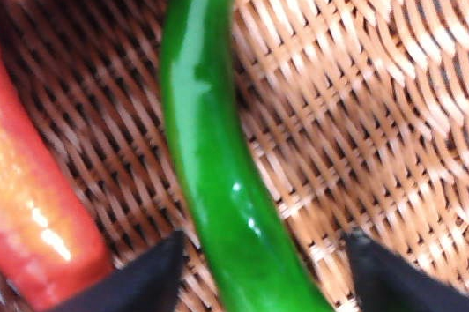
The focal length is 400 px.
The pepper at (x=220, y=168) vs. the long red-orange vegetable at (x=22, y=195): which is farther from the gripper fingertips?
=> The long red-orange vegetable
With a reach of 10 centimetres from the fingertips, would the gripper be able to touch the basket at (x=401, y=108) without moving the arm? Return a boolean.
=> True
